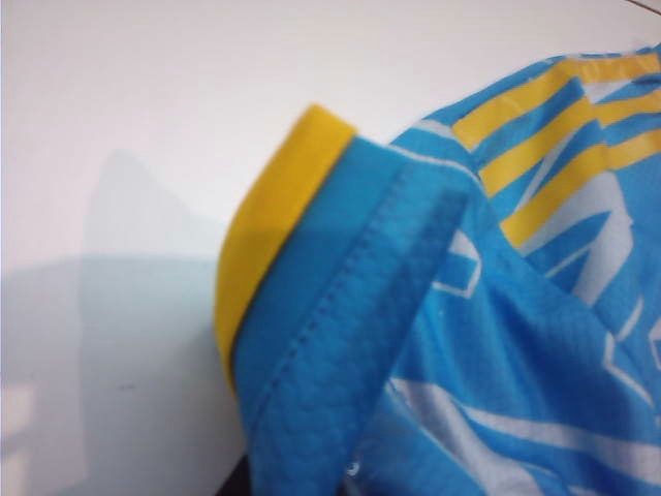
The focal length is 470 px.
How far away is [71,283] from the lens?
104 millimetres

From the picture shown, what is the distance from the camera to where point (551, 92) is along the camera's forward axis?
18.8cm

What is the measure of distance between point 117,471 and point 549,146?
172 mm

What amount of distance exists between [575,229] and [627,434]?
0.067 meters

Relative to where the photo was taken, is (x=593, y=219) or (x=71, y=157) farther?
(x=593, y=219)

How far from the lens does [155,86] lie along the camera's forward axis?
5.04 inches

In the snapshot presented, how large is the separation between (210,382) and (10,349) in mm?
41

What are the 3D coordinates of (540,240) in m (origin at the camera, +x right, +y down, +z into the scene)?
(0.071, -0.003, 0.166)

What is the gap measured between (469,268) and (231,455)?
8.5cm

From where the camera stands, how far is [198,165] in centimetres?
12.4

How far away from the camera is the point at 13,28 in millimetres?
117

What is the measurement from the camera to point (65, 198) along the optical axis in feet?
0.358

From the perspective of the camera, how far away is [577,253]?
0.533 ft

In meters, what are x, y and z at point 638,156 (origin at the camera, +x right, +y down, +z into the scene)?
(0.126, -0.039, 0.199)

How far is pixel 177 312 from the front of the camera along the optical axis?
11.0 centimetres

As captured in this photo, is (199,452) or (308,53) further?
(308,53)

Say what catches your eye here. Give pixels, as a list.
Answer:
- sleeve (341, 311)
